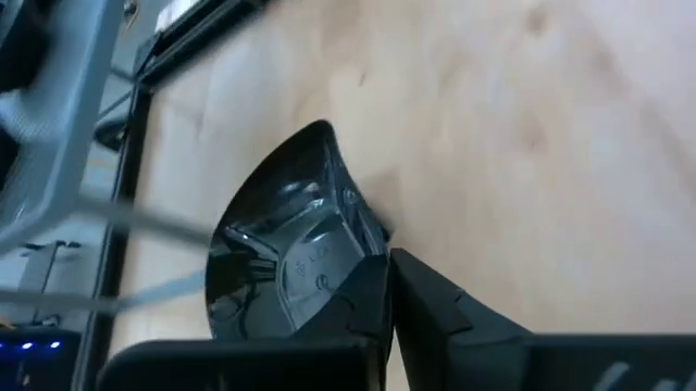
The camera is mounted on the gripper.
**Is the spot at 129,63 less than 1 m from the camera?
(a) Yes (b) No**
(a)

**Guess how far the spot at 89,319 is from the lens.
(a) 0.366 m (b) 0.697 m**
(a)

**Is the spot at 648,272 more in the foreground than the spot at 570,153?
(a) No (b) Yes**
(b)

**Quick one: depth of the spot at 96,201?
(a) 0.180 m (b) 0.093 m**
(a)

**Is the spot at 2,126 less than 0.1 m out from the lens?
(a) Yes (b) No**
(b)

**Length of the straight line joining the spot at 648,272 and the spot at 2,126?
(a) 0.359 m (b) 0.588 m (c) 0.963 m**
(a)

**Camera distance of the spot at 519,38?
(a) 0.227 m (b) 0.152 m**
(a)

